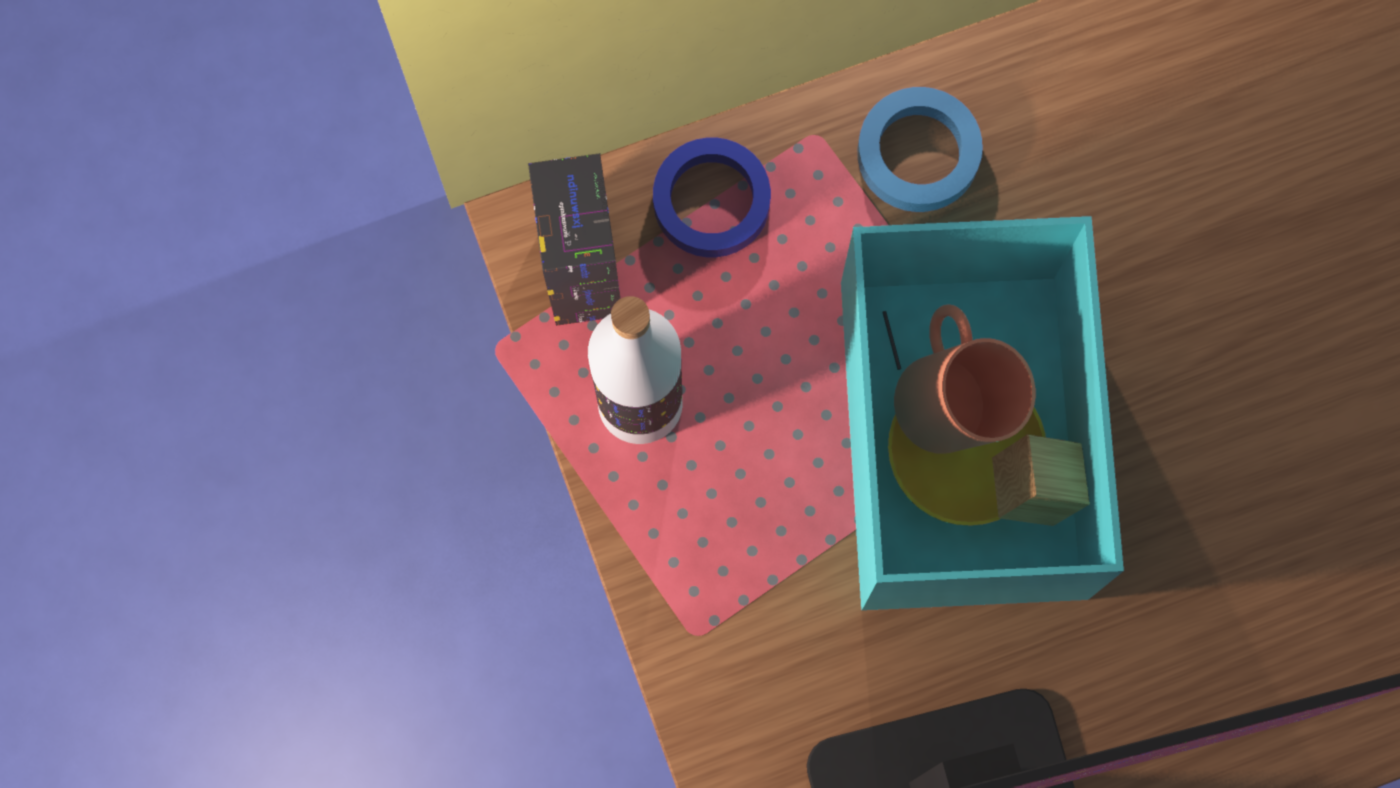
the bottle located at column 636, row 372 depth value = 1.8 meters.
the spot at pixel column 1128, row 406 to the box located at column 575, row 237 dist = 0.5 meters.
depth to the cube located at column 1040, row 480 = 1.9 meters.
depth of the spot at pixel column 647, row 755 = 2.8 meters.
